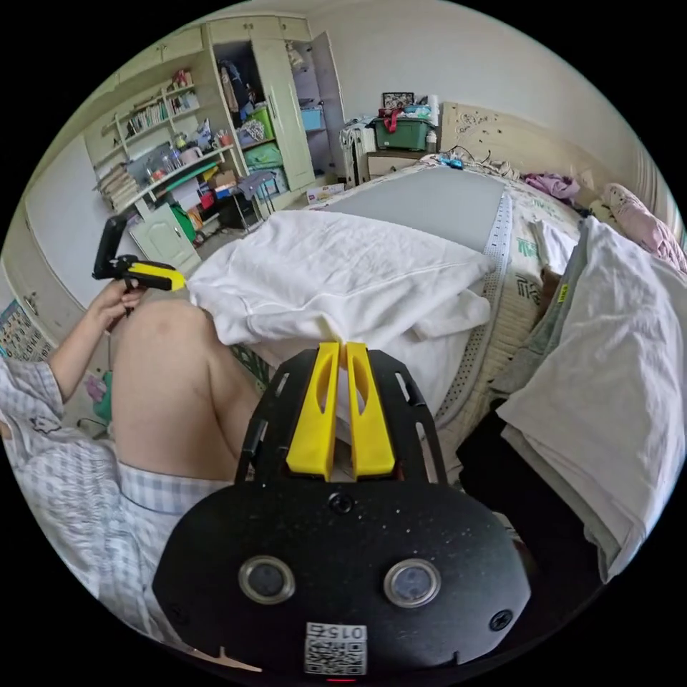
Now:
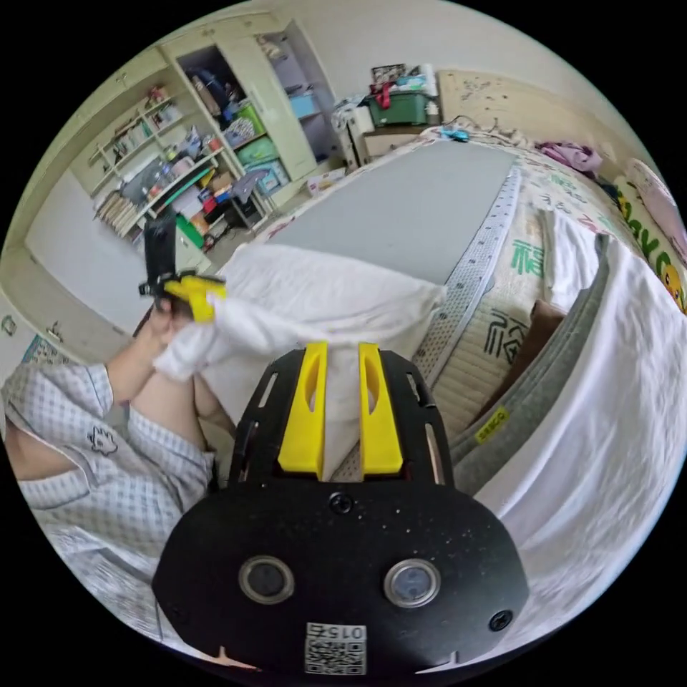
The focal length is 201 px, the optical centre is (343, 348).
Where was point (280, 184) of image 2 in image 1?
[279, 191]
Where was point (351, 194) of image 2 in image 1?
[380, 193]
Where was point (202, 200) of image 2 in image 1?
[200, 194]
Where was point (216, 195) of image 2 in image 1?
[217, 190]
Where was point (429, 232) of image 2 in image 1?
[457, 224]
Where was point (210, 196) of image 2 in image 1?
[209, 192]
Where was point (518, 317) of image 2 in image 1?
[532, 279]
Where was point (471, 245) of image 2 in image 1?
[489, 235]
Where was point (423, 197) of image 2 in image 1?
[444, 203]
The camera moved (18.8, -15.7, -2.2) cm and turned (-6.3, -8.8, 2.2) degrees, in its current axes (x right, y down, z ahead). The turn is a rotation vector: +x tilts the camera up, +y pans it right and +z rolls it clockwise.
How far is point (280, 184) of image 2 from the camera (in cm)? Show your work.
In image 1: (279, 191)
Lens distortion: too large to triangulate
Estimated depth ≈ 202.6 cm
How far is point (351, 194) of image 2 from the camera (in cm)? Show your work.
In image 1: (380, 193)
Lens distortion: too large to triangulate
Estimated depth ≈ 57.7 cm
